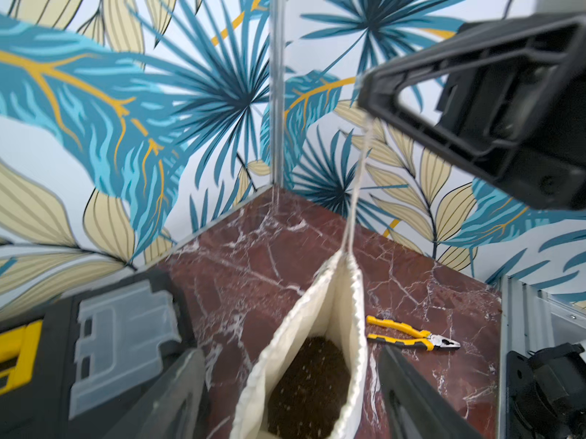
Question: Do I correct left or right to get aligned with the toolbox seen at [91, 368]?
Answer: left

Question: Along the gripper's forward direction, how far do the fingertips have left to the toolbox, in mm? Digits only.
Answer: 103

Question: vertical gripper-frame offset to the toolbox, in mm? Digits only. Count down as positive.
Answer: 161

